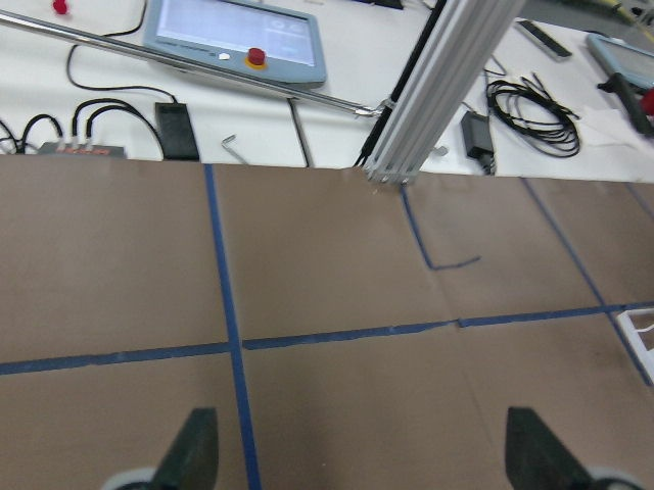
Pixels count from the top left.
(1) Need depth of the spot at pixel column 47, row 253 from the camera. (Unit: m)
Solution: 0.438 metres
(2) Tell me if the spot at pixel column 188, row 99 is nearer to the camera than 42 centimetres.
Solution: nope
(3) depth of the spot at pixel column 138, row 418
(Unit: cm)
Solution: 38.3 centimetres
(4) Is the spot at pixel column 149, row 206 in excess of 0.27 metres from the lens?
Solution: yep
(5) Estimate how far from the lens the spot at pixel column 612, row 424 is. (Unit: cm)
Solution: 52.4 centimetres
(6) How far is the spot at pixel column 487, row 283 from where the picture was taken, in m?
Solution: 0.589 metres
